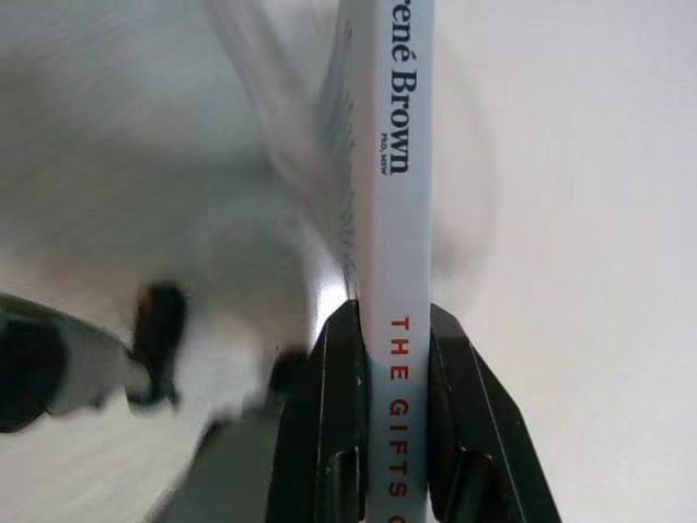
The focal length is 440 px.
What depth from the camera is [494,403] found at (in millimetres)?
69

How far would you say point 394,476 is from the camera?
0.077 m

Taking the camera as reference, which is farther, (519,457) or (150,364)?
(150,364)

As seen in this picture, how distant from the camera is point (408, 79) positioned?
0.228 feet

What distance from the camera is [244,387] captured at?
66.4 cm

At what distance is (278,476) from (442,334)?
0.118 ft

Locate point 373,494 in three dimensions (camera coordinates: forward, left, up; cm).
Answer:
(7.6, -0.4, -4.0)

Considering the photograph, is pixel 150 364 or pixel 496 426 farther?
pixel 150 364

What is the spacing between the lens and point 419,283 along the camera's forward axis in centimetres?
7.3

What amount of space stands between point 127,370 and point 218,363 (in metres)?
0.139

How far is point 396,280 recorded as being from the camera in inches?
2.89

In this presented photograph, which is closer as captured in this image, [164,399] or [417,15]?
[417,15]

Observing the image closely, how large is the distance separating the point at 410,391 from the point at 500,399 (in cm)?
1.4

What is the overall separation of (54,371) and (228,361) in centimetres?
28.1

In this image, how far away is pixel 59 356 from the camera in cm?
40.6

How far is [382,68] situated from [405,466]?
6.7 centimetres

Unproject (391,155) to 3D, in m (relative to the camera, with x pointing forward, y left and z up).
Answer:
(0.071, -0.007, 0.017)

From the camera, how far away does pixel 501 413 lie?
0.068 meters

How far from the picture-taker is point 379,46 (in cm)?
7.0

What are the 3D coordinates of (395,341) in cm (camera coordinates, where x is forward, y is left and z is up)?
(7.4, -0.8, -1.3)

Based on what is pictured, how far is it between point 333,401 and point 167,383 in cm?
66.9
